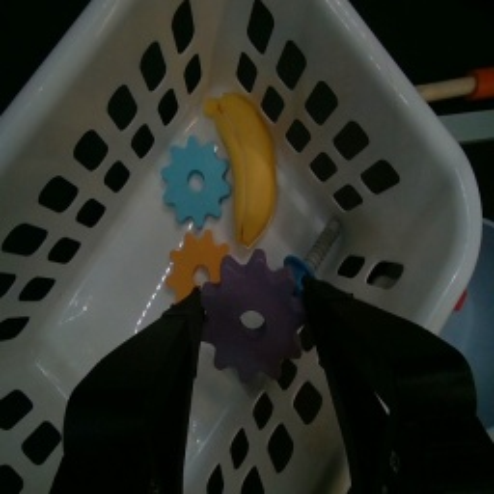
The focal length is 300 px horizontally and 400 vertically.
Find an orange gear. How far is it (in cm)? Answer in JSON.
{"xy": [195, 253], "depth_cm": 23.2}
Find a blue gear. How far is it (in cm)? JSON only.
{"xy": [197, 161], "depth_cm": 23.7}
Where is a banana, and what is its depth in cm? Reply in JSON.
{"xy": [247, 141], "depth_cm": 21.9}
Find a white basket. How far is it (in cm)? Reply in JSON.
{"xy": [85, 246], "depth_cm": 21.6}
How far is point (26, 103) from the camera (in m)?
0.128
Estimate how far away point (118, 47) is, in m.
0.146
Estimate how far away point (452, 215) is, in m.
0.146
